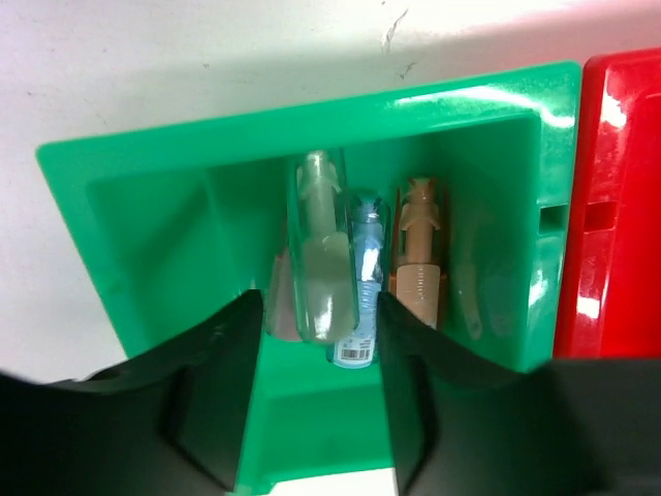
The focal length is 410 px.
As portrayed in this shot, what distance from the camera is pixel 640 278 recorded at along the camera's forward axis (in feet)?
0.600

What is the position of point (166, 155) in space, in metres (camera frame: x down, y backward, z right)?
(-0.021, -0.087, -0.036)

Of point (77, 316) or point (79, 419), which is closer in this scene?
point (79, 419)

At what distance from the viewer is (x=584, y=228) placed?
91mm

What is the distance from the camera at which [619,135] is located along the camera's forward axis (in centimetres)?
8.2

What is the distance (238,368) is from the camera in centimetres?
11.3

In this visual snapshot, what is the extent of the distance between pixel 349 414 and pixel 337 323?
6.6 centimetres

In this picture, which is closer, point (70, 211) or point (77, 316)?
point (70, 211)

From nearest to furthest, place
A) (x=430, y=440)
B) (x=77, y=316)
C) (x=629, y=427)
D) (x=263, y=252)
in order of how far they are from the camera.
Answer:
(x=629, y=427) → (x=430, y=440) → (x=263, y=252) → (x=77, y=316)

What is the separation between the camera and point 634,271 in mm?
181

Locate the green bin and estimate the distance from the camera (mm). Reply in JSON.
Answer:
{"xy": [134, 207], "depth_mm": 107}

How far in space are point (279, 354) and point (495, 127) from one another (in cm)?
14.8

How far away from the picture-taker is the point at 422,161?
0.158 m

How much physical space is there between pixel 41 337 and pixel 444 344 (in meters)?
0.210

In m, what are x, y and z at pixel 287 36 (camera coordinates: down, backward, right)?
(-0.079, -0.146, -0.017)

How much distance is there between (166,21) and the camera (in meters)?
0.145

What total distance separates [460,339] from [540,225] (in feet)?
0.303

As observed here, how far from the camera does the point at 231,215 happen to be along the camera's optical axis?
17.1 centimetres
